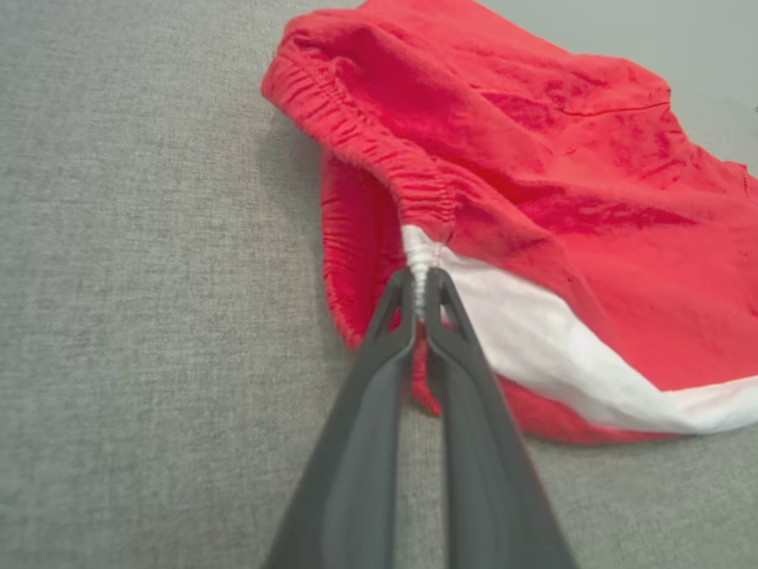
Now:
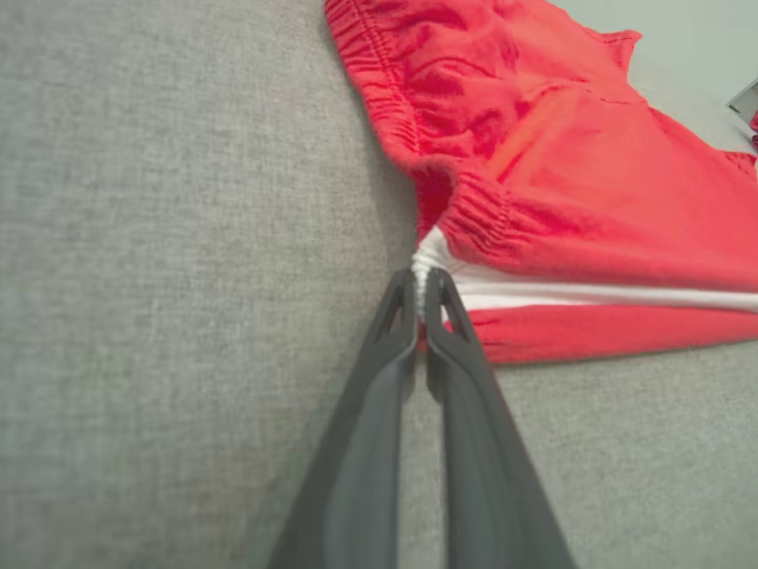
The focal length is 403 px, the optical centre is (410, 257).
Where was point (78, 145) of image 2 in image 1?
[89, 255]
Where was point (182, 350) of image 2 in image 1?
[179, 441]
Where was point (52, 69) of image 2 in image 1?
[68, 187]
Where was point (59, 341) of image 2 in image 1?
[71, 440]
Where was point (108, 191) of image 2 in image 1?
[115, 295]
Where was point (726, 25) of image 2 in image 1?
[747, 25]
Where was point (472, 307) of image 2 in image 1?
hidden
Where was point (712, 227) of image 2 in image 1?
[735, 252]
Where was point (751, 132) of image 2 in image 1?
out of view
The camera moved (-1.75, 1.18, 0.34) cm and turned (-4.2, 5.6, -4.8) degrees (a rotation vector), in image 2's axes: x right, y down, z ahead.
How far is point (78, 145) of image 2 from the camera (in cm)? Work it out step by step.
Same point in image 1: (89, 255)
Lens distortion: too large to triangulate
Estimated depth ~ 9.8 cm
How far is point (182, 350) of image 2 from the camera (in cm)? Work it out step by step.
Same point in image 1: (179, 441)
Lens distortion: small
Without the rotation = (179, 441) rotated by (4.2, -5.6, 4.8) degrees = (117, 395)
Disparity in x = 117 - 182 = -65 px
Pixels from centre = 117 - 410 = -293 px
Depth = (focal length * move right - pixels from centre * move ahead) / disparity = (403 * (-1.75) - (-293) * 0.34) / (-65) = (-705.25 - (-99.62)) / (-65) = -605.63 / (-65) = 9.3 cm
